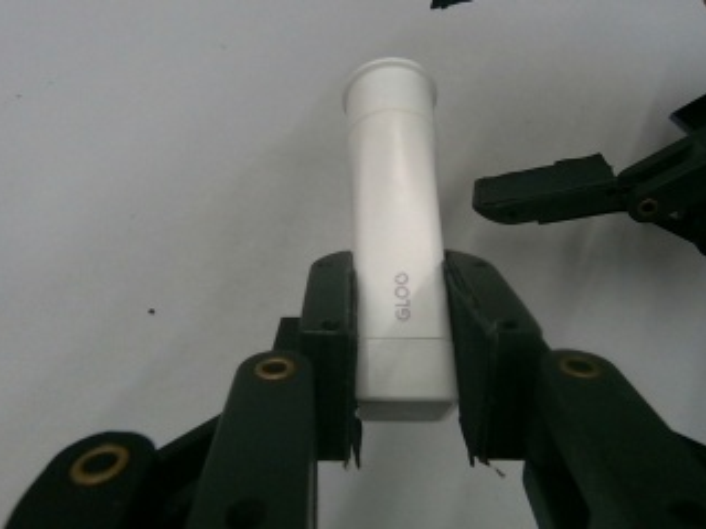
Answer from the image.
For my lab report, what is the width of the white GLOO tube?

roughly 1.6cm

What depth does the camera see the white GLOO tube at?

I'd say 8.1cm.

